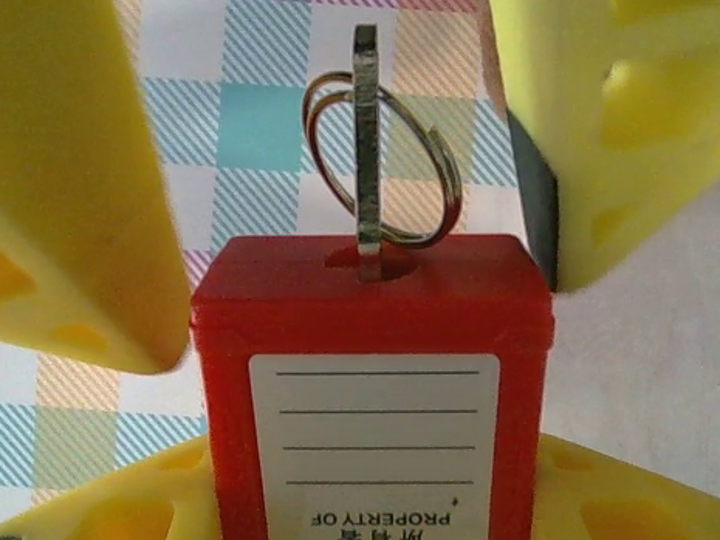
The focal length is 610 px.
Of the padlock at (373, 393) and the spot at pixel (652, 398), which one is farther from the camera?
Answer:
The spot at pixel (652, 398) is the more distant one.
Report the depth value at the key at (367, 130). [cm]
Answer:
The key at (367, 130) sits about 7.1 cm away.
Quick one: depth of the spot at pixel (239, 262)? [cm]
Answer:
7.4 cm from the camera.
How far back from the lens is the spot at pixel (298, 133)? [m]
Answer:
About 0.626 m from the camera.
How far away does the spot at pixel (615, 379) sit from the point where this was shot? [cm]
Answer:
Around 42.0 cm.
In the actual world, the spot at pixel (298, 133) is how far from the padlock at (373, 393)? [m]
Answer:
It's about 0.585 m.
